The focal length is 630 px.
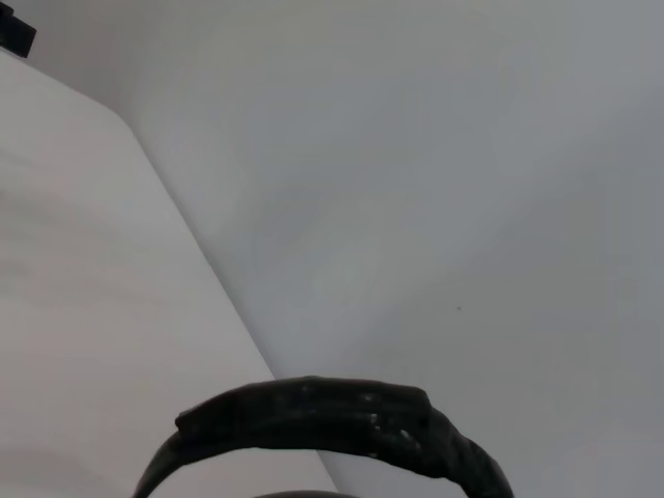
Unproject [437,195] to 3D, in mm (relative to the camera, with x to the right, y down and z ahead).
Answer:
(75, -42, 482)

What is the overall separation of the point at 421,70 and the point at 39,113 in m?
0.345

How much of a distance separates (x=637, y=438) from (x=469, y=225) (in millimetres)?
176

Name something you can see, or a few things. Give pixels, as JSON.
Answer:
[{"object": "thick black arched handle", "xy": [342, 420]}]

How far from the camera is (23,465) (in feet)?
0.950

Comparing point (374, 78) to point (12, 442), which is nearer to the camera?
point (12, 442)

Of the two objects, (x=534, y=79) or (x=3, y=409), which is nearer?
(x=3, y=409)

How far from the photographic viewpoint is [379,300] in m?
0.490

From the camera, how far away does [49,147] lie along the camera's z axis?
54.0 cm

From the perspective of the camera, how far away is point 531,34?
468 millimetres

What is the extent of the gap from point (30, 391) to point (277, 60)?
1.305 ft

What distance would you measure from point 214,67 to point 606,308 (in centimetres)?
45.9

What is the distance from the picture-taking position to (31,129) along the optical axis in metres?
0.540

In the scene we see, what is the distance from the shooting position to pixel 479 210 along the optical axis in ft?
1.508

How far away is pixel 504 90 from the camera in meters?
0.470

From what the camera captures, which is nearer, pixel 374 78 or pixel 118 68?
pixel 374 78

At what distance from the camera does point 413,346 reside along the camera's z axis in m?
0.465

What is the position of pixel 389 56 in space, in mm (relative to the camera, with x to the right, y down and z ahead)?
(43, -165, 537)
